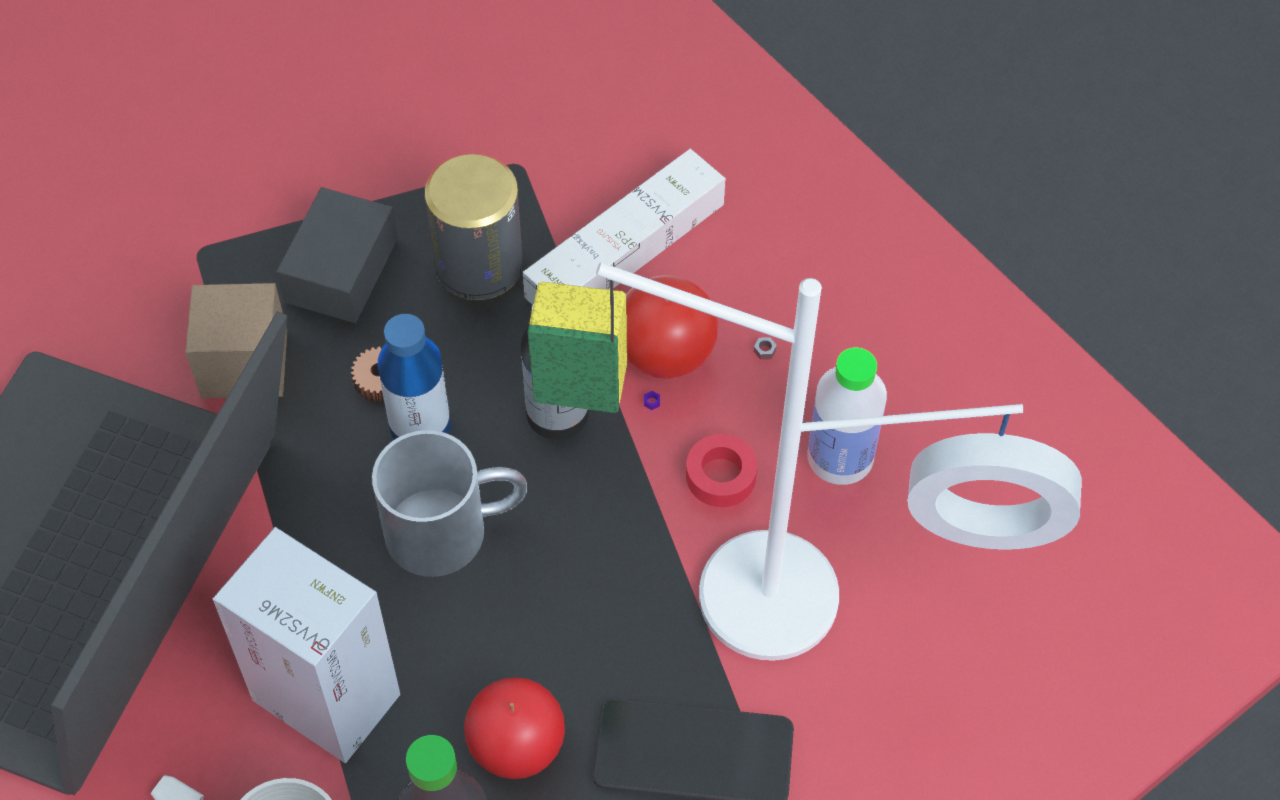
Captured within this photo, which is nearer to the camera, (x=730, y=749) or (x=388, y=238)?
(x=730, y=749)

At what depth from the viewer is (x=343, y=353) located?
169.5 centimetres

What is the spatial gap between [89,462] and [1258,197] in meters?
1.865

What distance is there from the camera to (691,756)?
150.6cm

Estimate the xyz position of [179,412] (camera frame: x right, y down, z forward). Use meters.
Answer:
(-0.368, 0.010, 1.650)

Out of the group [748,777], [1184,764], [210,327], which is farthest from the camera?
[1184,764]

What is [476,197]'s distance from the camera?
1.641 m

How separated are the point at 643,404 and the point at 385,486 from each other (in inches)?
9.01

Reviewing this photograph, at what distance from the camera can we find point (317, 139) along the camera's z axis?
1.810 meters

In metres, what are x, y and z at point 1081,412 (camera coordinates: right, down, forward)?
(0.357, 0.010, 1.669)

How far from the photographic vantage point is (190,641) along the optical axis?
1560mm

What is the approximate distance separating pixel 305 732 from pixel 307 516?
0.609ft

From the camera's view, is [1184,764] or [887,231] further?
[1184,764]

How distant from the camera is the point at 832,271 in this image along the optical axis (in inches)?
68.51

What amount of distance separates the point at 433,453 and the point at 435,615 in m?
0.123

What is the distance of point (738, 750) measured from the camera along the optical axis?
59.39 inches

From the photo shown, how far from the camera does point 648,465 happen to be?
164.2cm

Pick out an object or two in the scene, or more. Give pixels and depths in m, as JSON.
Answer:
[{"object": "laptop", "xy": [89, 531], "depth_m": 1.593}]
